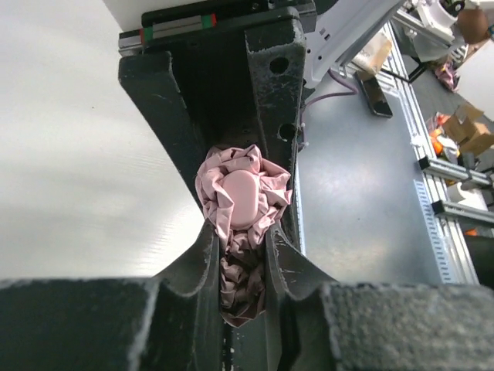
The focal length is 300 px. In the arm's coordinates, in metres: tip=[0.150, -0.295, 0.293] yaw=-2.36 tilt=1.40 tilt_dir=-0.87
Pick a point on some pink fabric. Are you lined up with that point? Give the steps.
Pink fabric: pixel (242, 289)
Where the gripper would land if lowered vertically: (245, 223)
Error right in the image ≈ -0.004 m
Error up in the image ≈ -0.033 m
Image right, in the arm's axes = (cos(yaw), sin(yaw)) = (cos(-2.36), sin(-2.36)) = (-0.710, -0.704)
Image up, in the arm's axes = (-sin(yaw), cos(yaw)) = (0.704, -0.710)
Move = error right × image right + error up × image up = -0.004 × (-0.710, -0.704) + (-0.033) × (0.704, -0.710) = (-0.020, 0.026) m
New position = tip + move = (0.150, -0.295) + (-0.020, 0.026) = (0.130, -0.269) m
Distance to move = √((-0.020)² + 0.026²) = 0.033 m
Lined up (within 0.02 m)? 0.033 ≥ 0.02, so no
